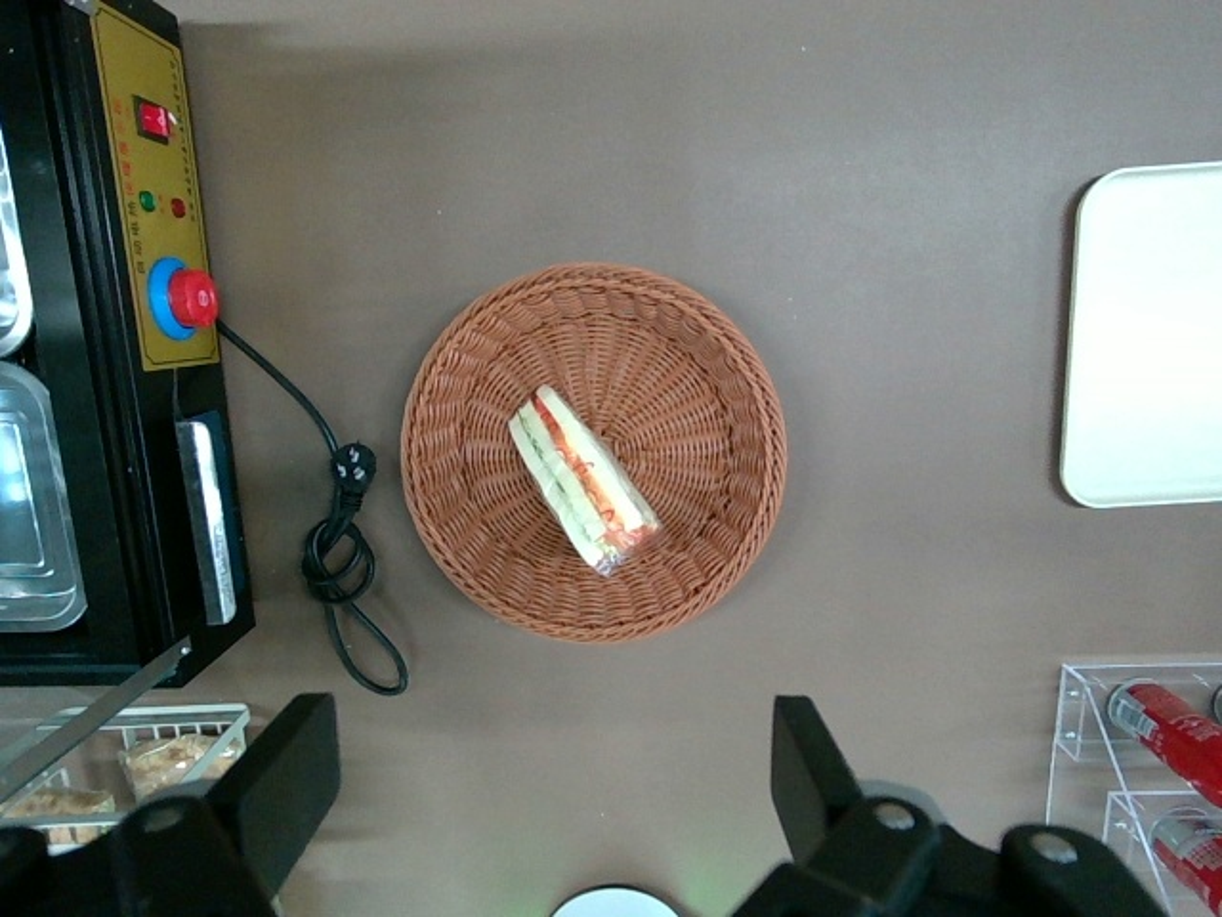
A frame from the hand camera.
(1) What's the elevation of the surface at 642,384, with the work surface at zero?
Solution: 1.8 cm
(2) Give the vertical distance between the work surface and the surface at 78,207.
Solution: 13.5 cm
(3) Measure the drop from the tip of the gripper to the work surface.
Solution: 45.6 cm
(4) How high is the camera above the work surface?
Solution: 60.4 cm
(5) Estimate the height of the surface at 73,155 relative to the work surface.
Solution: 13.5 cm
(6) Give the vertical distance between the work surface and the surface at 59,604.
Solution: 12.5 cm
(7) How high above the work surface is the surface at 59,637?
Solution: 12.9 cm
